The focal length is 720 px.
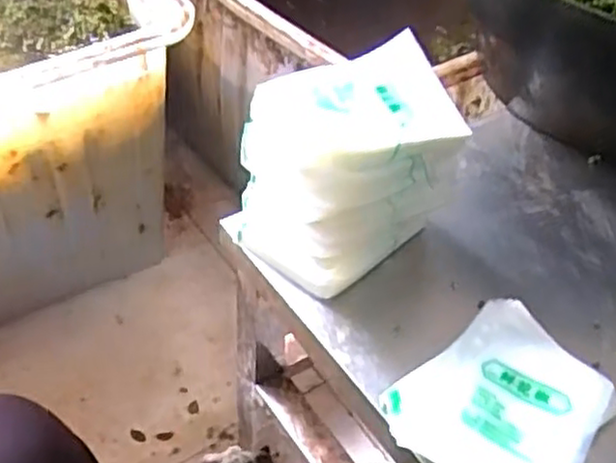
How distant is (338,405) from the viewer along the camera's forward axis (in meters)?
1.084

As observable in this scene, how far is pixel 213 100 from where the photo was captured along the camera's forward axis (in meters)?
1.270

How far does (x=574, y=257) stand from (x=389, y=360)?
227 mm

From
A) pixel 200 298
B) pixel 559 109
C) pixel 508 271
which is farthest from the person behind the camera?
pixel 200 298

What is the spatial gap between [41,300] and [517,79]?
767 mm

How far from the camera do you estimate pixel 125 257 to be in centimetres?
119.7

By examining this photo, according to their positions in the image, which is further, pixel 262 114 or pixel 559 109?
pixel 559 109

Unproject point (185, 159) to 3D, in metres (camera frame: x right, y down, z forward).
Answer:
(-0.264, -0.154, 1.564)

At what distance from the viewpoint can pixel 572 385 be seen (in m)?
0.520

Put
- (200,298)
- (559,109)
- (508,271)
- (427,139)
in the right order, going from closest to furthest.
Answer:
1. (427,139)
2. (508,271)
3. (559,109)
4. (200,298)

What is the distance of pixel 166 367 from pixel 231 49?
0.489 meters

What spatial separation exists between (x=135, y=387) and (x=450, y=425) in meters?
0.683

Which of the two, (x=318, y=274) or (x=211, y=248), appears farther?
(x=211, y=248)

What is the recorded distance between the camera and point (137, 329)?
115.7 cm

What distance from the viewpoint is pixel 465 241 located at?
2.196 ft

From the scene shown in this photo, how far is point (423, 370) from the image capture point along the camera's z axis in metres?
0.531

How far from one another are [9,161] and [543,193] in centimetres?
61.6

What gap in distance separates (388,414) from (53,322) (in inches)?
30.66

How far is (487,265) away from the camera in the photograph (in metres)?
0.650

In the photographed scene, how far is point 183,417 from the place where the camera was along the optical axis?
102.9cm

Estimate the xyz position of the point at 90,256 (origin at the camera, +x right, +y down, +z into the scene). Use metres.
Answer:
(-0.319, 0.037, 1.062)

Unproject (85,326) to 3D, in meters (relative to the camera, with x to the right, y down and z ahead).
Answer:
(-0.351, 0.149, 1.139)

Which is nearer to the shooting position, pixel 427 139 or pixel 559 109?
pixel 427 139
